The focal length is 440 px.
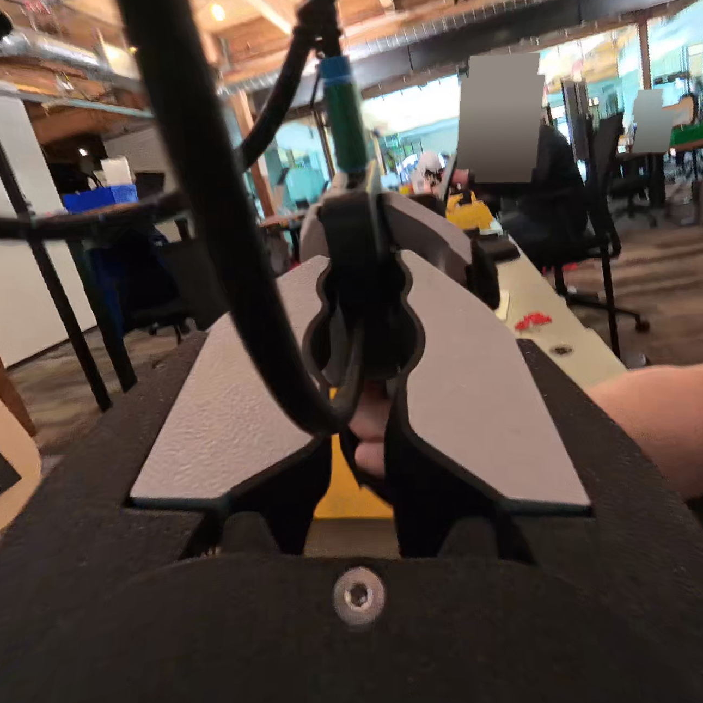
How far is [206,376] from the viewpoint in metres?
0.086

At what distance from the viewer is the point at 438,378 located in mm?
85

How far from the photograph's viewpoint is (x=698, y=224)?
362.1 centimetres

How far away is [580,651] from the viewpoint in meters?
0.050

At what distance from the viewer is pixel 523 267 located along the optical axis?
1.271 meters

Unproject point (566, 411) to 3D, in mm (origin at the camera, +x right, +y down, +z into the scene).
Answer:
(38, 9, 79)

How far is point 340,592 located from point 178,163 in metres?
0.052

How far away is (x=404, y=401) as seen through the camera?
0.264ft

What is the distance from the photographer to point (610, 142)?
174.1cm

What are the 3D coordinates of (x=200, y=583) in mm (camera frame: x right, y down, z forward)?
(-17, 25, 55)

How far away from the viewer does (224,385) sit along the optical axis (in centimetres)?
8.3

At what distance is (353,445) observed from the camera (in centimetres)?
22.4

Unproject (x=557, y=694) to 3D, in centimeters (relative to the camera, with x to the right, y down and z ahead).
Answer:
(2.0, 3.2, 4.8)
